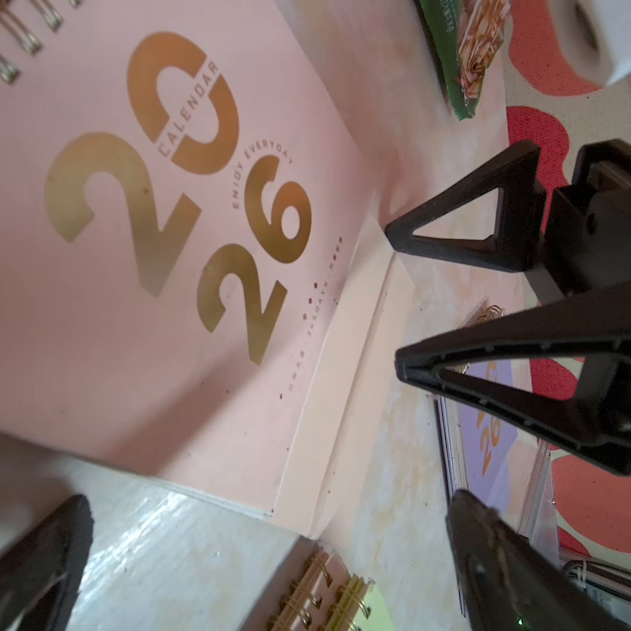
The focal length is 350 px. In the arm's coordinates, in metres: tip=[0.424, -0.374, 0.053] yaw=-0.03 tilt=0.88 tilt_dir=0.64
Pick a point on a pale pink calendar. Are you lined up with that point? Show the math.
Pale pink calendar: pixel (93, 292)
Spot straight below the gripper: (205, 475)
Offset right in the picture ≈ -0.037 m
Offset up in the picture ≈ 0.055 m
Picture right, in the arm's axes = (cos(yaw), sin(yaw)) = (cos(-0.03), sin(-0.03)) = (1.000, -0.030)
Picture up, in the arm's axes = (-sin(yaw), cos(yaw)) = (0.030, 1.000)
Move = offset right * picture right + offset up * picture up = -0.037 * (1.000, -0.030) + 0.055 * (0.030, 1.000) = (-0.035, 0.056) m
New position = tip + move = (0.424, -0.374) + (-0.035, 0.056) = (0.389, -0.318) m
Distance to move = sqrt((-0.035)^2 + 0.056^2) = 0.066 m
Lined up (within 0.02 m)? 0.066 >= 0.02, so no
